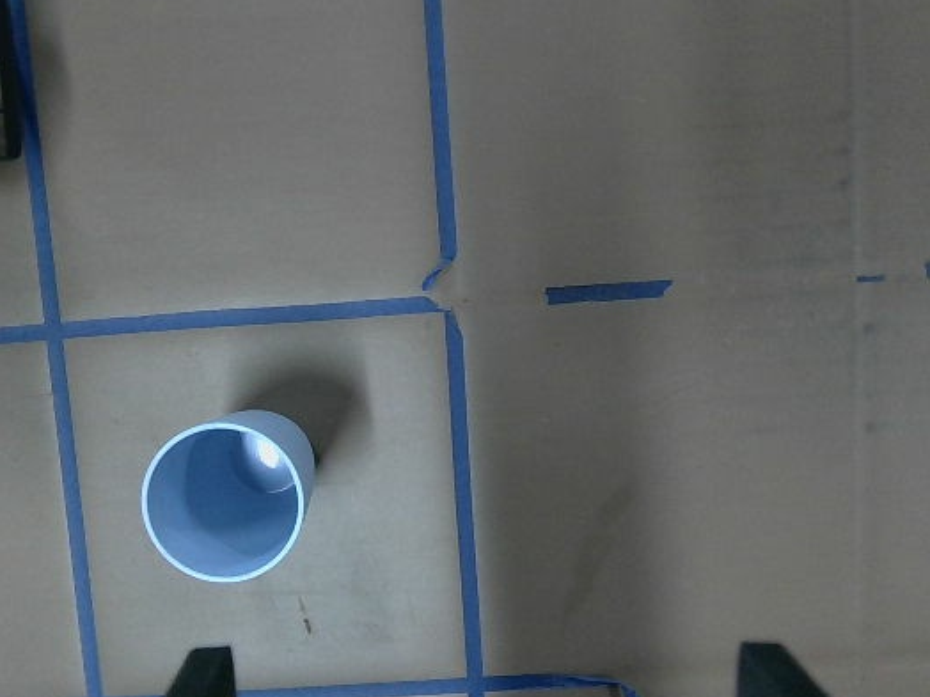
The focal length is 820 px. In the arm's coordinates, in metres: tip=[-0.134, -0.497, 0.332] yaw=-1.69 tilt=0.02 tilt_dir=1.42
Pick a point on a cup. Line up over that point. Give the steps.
Cup: pixel (228, 486)
Where the gripper would land: (461, 395)
Gap right in the image ≈ -0.139 m
Gap up in the image ≈ -0.052 m
Image right, in the arm's axes = (cos(yaw), sin(yaw)) = (cos(-1.69), sin(-1.69)) = (-0.119, -0.993)
Image up, in the arm's axes = (-sin(yaw), cos(yaw)) = (0.993, -0.119)
Move = gap right · image right + gap up · image up = -0.139 · (-0.119, -0.993) + (-0.052) · (0.993, -0.119) = (-0.035, 0.144) m
New position = tip + move = (-0.134, -0.497) + (-0.035, 0.144) = (-0.169, -0.353) m
Length of the move = √((-0.035)² + 0.144²) = 0.148 m
Already lined up (within 0.02 m)? 0.148 ≥ 0.02, so no
